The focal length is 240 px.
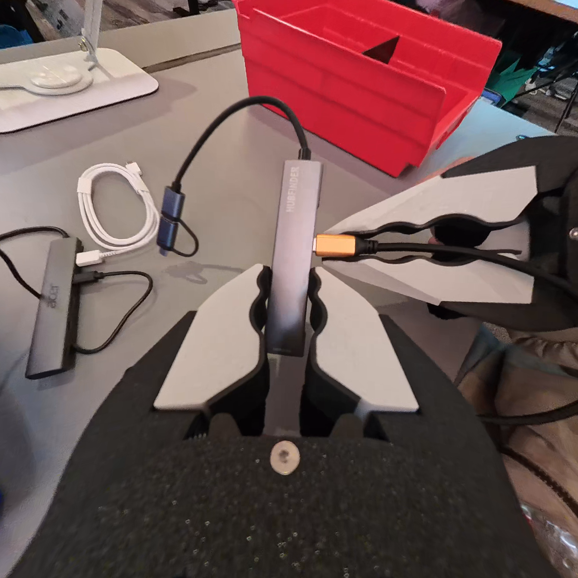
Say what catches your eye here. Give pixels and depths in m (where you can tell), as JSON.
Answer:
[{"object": "grey worktop", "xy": [219, 175], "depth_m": 0.291}, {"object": "slim grey hub", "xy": [296, 250], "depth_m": 0.127}, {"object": "red bin", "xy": [359, 88], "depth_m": 0.270}, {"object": "blue plug", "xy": [171, 213], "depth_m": 0.189}, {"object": "coiled white cable", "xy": [116, 206]}]

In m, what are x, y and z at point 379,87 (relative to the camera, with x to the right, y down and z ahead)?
(0.096, -0.214, 0.258)

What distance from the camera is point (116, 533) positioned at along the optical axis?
40mm

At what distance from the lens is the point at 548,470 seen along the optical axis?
17.7 centimetres

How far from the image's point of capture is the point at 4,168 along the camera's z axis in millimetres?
262

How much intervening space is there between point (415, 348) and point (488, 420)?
0.190 m

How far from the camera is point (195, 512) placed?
0.042 metres

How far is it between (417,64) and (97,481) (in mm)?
559

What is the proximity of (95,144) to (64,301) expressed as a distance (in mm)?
223

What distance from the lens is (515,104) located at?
208.4 centimetres

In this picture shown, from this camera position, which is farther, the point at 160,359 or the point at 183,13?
the point at 183,13

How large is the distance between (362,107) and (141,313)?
321mm

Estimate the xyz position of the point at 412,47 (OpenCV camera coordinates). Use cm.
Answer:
(18.7, -36.5, 36.6)

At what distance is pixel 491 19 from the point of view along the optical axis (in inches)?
46.39

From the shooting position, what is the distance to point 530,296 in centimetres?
11.7

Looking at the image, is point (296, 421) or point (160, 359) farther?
point (296, 421)

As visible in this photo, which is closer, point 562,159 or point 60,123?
point 562,159

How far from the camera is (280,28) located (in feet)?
0.913
